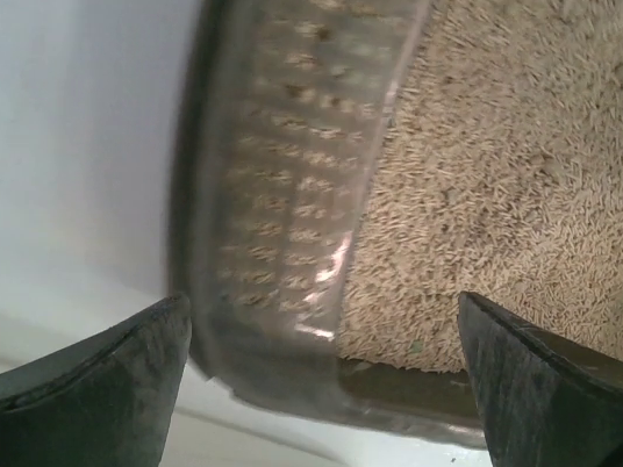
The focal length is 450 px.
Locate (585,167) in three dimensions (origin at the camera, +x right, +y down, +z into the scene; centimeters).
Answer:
(14.7, -3.5, 23.7)

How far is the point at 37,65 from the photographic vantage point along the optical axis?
20.4 centimetres

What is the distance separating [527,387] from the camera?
0.314ft

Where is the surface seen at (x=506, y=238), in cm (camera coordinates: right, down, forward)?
(10.7, 0.3, 24.5)

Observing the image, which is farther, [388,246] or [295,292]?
[388,246]

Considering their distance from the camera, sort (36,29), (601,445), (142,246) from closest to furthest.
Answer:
(601,445) < (36,29) < (142,246)

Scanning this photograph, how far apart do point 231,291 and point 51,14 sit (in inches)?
5.64

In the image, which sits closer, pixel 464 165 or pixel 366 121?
pixel 366 121

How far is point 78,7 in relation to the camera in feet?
0.652

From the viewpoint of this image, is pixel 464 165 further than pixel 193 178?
Yes

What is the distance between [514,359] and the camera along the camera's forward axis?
0.102 metres

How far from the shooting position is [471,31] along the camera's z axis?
8.06 inches

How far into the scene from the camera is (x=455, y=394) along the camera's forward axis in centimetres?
23.1

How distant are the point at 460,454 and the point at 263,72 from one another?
11.94 inches

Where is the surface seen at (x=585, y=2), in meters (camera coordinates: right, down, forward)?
(0.126, -0.106, 0.204)

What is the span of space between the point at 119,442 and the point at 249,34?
0.393 feet

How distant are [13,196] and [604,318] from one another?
345mm

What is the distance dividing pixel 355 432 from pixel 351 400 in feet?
0.429

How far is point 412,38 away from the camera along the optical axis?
0.506 feet

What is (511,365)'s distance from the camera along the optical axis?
103 millimetres

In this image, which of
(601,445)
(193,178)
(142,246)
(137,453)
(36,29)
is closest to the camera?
(601,445)

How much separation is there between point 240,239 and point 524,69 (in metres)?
0.159

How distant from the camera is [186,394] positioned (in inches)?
10.58
